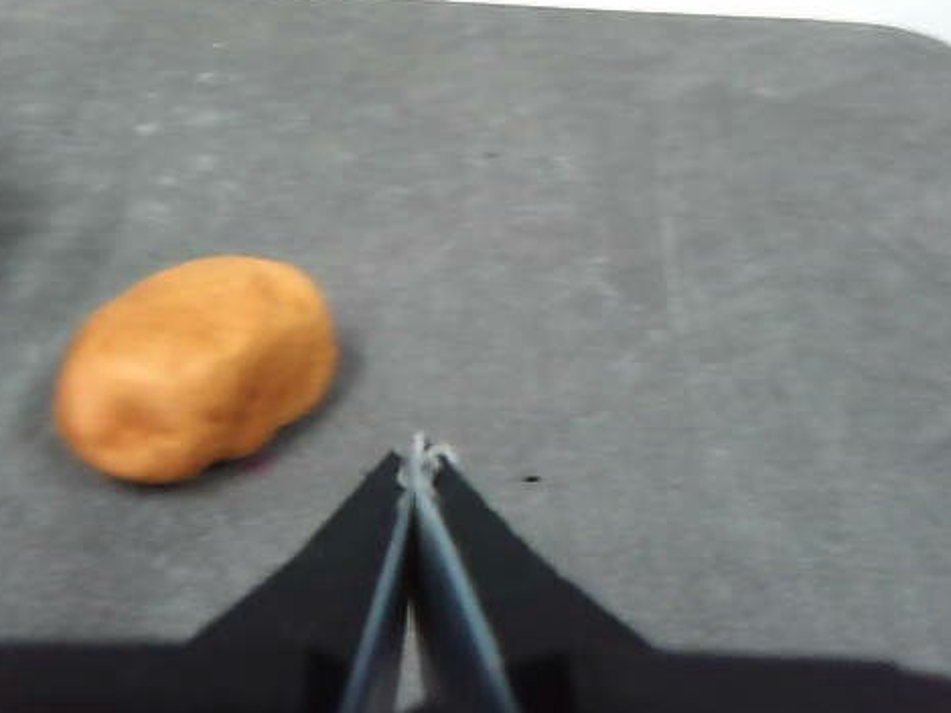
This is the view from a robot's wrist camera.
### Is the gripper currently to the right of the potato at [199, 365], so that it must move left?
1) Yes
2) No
1)

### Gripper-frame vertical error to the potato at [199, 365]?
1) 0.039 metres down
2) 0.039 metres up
1)

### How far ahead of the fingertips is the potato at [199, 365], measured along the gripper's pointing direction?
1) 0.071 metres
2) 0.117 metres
2)

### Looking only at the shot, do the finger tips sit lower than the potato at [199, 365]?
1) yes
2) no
1)

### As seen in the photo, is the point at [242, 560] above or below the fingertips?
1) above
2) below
2)

